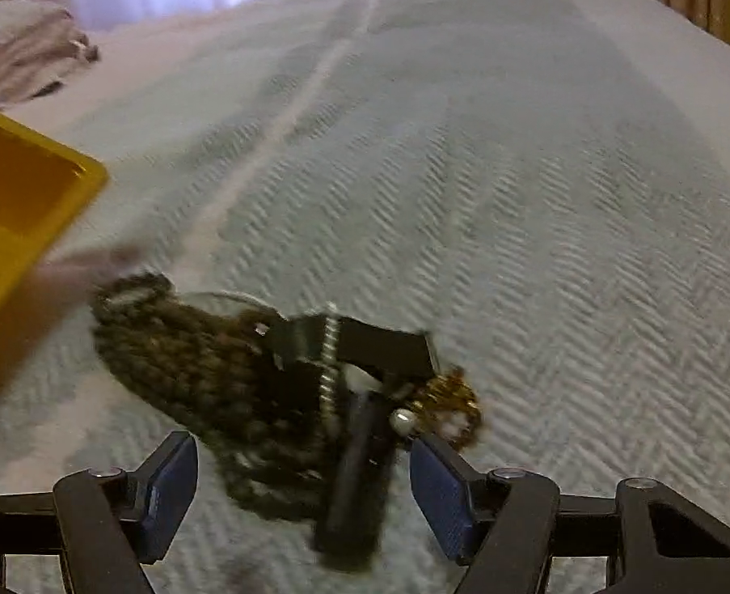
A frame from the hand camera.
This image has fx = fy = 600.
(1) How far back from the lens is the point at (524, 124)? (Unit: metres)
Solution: 0.437 m.
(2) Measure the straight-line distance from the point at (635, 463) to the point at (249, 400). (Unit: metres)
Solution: 0.143 m.
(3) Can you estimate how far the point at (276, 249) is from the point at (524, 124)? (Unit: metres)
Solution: 0.220 m.
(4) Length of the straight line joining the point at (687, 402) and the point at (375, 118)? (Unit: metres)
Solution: 0.363 m.
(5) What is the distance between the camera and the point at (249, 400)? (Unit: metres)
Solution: 0.229 m.
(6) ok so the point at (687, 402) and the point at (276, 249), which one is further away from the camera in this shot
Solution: The point at (276, 249).
